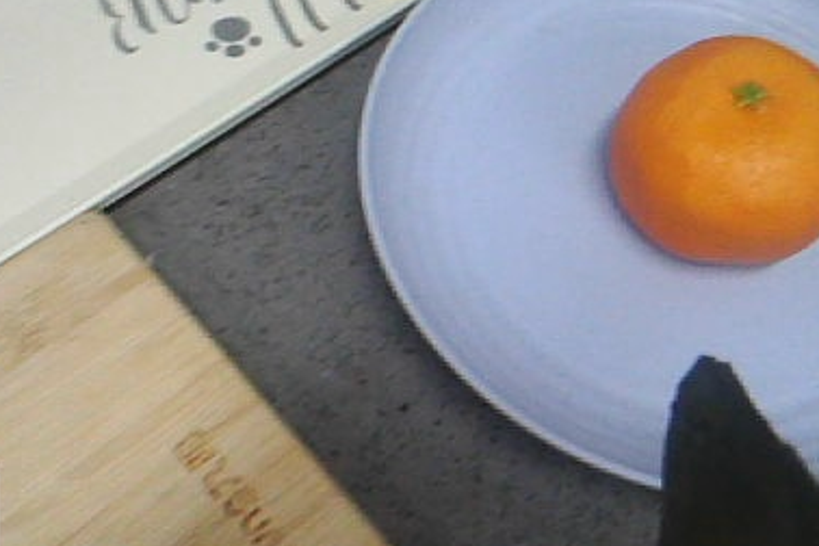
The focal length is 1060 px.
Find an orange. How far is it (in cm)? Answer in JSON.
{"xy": [733, 148], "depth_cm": 31.6}
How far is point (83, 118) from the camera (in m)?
0.39
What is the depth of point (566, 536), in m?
0.32
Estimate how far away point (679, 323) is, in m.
0.34
